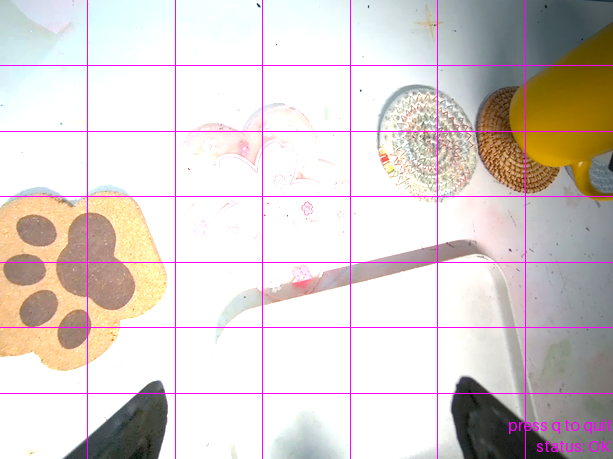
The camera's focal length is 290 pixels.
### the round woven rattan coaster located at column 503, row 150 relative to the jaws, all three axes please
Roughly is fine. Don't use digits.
Two hundred four millimetres to the right, thirteen millimetres up and two hundred thirty-seven millimetres forward.

